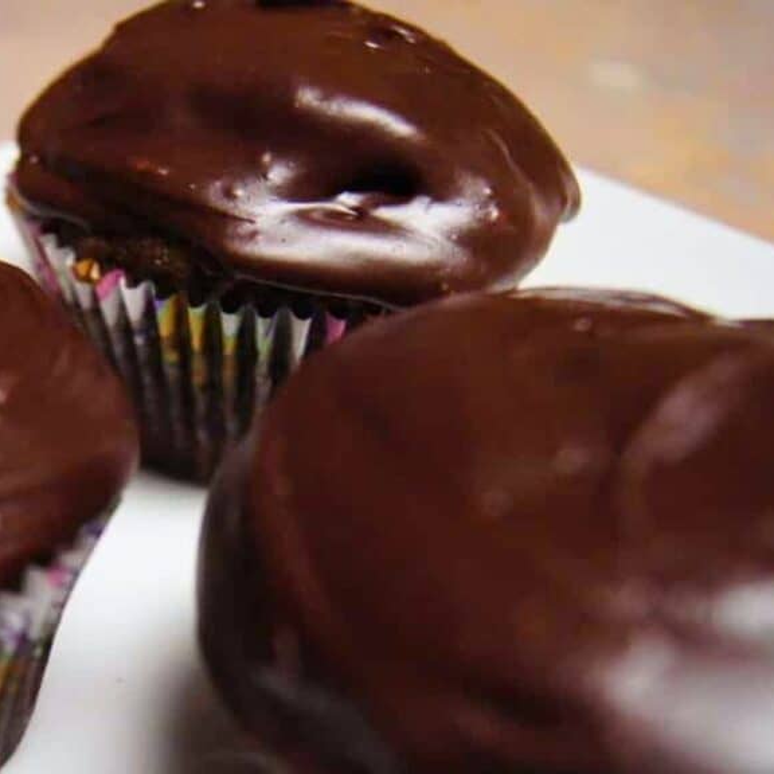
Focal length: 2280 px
Find the distance between the pleated paper liner at 187,350 and the camera.
278 mm

